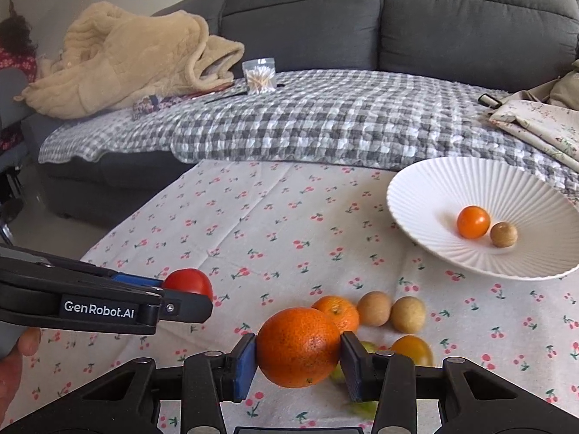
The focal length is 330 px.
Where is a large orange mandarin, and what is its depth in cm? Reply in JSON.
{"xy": [298, 347], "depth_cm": 12.4}
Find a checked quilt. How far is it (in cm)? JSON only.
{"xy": [321, 121], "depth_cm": 46.8}
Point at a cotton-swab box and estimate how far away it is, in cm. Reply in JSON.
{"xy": [259, 76], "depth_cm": 63.5}
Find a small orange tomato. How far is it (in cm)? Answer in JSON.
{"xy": [472, 222], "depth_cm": 28.2}
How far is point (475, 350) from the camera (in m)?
0.209
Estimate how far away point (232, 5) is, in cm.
93.5
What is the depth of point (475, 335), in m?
0.219
